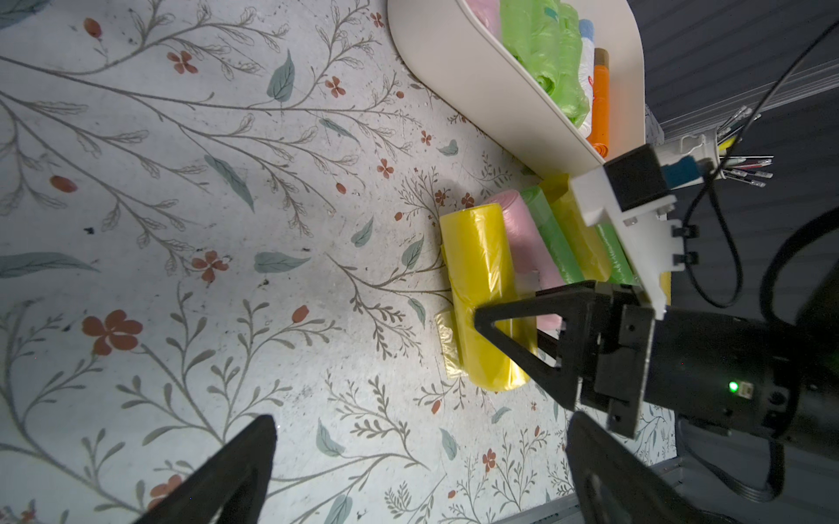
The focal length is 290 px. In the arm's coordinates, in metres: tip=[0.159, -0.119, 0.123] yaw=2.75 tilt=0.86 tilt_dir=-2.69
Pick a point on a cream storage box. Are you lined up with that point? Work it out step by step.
Cream storage box: at (499, 91)
Where the gripper would land if lowered vertically: (309, 368)
Error right in the picture ≈ 0.128 m
Error up in the picture ≈ 0.200 m
Picture right, in the arm's axes = (cos(yaw), sin(yaw)) = (cos(2.75), sin(2.75)) = (-0.924, 0.382)
Picture up, in the arm's axes = (-sin(yaw), cos(yaw)) = (-0.382, -0.924)
Move = error right * picture right + error up * picture up = 0.128 * (-0.924, 0.382) + 0.200 * (-0.382, -0.924) = (-0.195, -0.136) m
Goal = tip + move = (0.159, -0.119) + (-0.195, -0.136) = (-0.036, -0.255) m
Length of the move = sqrt((-0.195)^2 + (-0.136)^2) = 0.238 m
Lined up (within 0.02 m)? 0.238 >= 0.02, so no
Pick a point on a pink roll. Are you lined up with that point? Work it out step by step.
Pink roll: at (513, 217)
Where the gripper would land if lowered vertically: (309, 368)
Error right in the picture ≈ 0.150 m
Error up in the picture ≈ 0.105 m
Picture right, in the arm's axes = (cos(yaw), sin(yaw)) = (cos(2.75), sin(2.75)) = (-0.924, 0.382)
Picture up, in the arm's axes = (-sin(yaw), cos(yaw)) = (-0.382, -0.924)
Move = error right * picture right + error up * picture up = 0.150 * (-0.924, 0.382) + 0.105 * (-0.382, -0.924) = (-0.179, -0.040) m
Goal = tip + move = (0.159, -0.119) + (-0.179, -0.040) = (-0.020, -0.159) m
Length of the move = sqrt((-0.179)^2 + (-0.040)^2) = 0.183 m
Lined up (within 0.02 m)? 0.183 >= 0.02, so no
